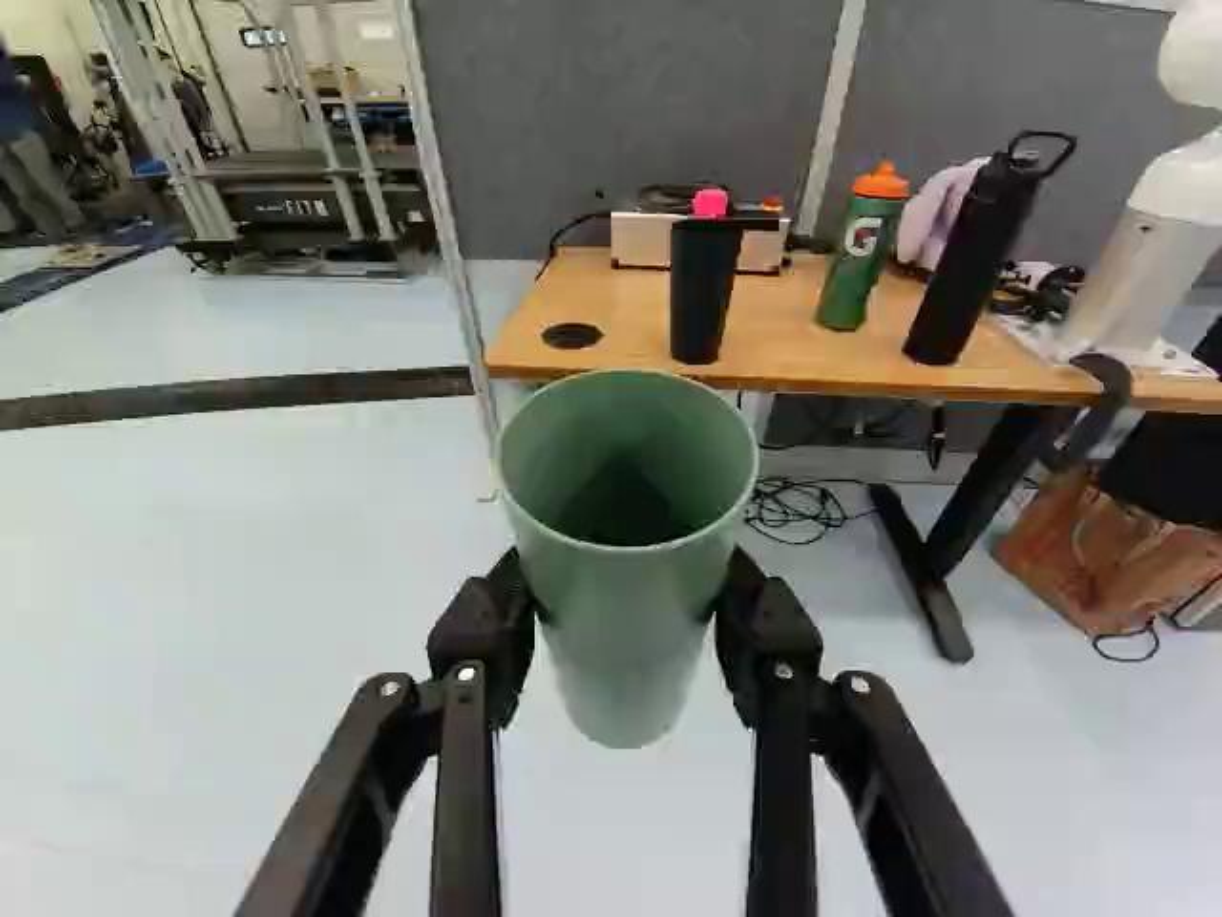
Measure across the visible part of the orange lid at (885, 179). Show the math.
True span ~ 6.3 cm
Edges: (856, 179), (905, 179)
Span in pixels = 905 - 856 = 49 px
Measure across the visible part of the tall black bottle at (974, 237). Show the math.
True span ~ 7.1 cm
Edges: (953, 226), (1006, 255)
Span in pixels = sqrt((1006 - 953)**2 + (255 - 226)**2) = 60 px
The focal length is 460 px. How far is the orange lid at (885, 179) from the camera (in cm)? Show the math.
Distance from the camera = focal length * true span / span in pixels = 460 * 6.3 / 49 = 59.1 cm
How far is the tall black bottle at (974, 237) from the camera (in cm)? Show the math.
Distance from the camera = focal length * true span / span in pixels = 460 * 7.1 / 60 = 54.4 cm
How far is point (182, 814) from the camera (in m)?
0.813
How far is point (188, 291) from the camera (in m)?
2.782
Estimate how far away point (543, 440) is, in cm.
16.0
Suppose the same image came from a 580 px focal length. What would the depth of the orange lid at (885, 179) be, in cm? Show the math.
Distance from the camera = focal length * true span / span in pixels = 580 * 6.3 / 49 = 74.6 cm
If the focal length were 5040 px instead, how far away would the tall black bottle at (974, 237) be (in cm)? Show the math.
Distance from the camera = focal length * true span / span in pixels = 5040 * 7.1 / 60 = 596.4 cm
